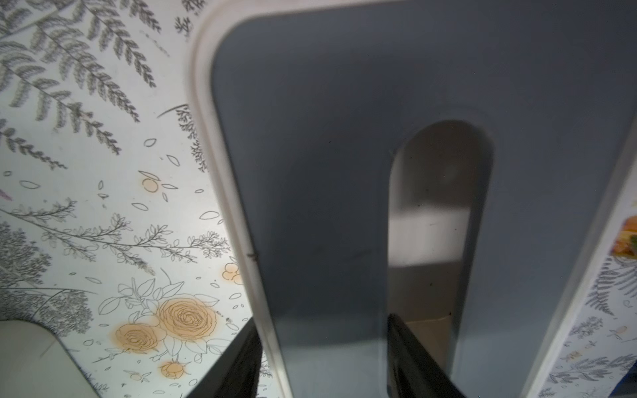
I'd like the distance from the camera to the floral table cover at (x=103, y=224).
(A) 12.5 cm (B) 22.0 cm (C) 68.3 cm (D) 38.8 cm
A
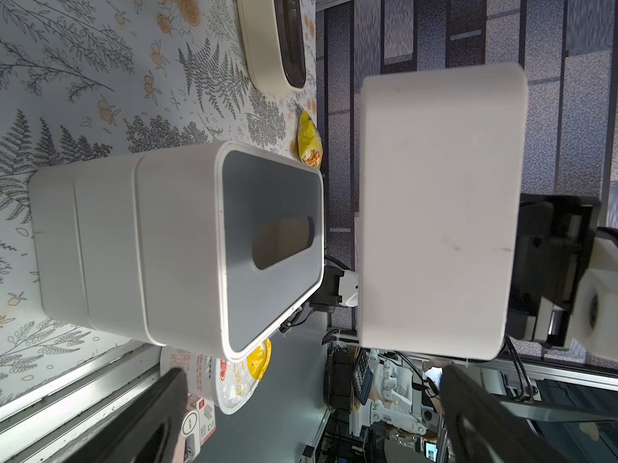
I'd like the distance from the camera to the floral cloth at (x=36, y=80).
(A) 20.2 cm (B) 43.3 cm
A
